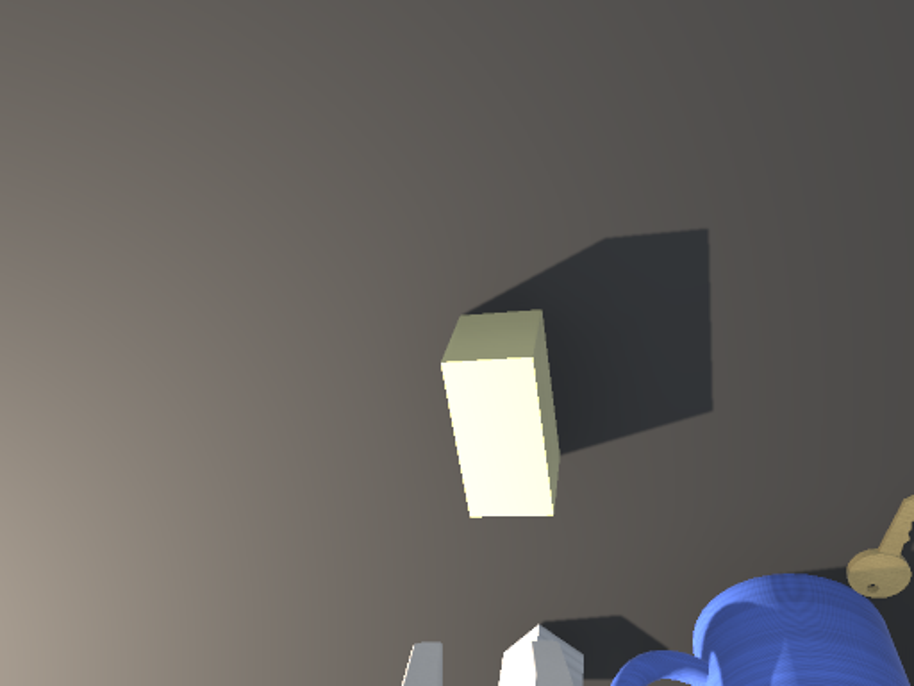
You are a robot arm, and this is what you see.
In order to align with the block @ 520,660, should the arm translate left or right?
right

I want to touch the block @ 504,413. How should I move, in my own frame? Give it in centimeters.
0.7 right / 0.2 up / 9.2 forward

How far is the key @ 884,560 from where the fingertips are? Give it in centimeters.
18.8

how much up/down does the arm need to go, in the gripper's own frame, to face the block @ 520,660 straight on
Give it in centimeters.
12.6 down

